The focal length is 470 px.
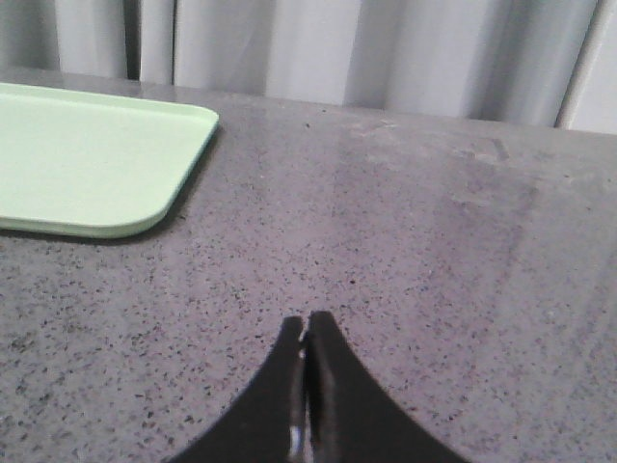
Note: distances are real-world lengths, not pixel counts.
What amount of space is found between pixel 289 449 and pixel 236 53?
2.059ft

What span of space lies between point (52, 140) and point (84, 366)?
27.3cm

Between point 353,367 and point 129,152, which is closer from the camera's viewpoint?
point 353,367

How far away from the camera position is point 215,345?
219mm

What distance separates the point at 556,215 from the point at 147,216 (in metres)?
0.321

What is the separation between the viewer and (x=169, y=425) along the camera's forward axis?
0.181 m

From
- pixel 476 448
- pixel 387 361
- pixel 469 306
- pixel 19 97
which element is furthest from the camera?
pixel 19 97

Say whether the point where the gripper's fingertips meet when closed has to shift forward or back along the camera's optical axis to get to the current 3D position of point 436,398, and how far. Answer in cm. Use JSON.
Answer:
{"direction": "forward", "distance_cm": 9.0}

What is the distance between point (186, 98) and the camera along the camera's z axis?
58.4 centimetres

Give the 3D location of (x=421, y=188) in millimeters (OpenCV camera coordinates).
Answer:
(101, -28, 414)

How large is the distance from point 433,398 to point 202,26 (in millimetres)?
546

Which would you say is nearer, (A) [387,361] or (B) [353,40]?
(A) [387,361]

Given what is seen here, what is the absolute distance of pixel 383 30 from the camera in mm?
610

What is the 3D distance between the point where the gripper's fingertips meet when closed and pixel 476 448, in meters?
0.111

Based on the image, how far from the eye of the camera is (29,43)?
64.1cm

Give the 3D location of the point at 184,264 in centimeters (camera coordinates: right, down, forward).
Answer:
(-6.9, 2.5, 27.2)

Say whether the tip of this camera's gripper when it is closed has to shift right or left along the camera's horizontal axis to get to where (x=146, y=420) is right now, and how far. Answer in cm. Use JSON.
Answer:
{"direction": "left", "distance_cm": 6.4}

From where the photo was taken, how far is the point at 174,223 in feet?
1.027

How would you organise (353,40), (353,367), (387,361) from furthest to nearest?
1. (353,40)
2. (387,361)
3. (353,367)

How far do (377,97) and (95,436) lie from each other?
569mm

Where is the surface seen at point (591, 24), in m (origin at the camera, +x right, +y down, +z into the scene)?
(0.359, -0.246, 0.600)

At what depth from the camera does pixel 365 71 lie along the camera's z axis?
25.02 inches

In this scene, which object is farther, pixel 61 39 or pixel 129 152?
pixel 61 39

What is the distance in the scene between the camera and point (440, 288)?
280 millimetres

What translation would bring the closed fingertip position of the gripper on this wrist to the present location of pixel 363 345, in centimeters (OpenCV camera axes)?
(2.5, 2.9, 11.4)

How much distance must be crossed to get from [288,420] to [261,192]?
307 mm

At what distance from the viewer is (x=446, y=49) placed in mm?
617
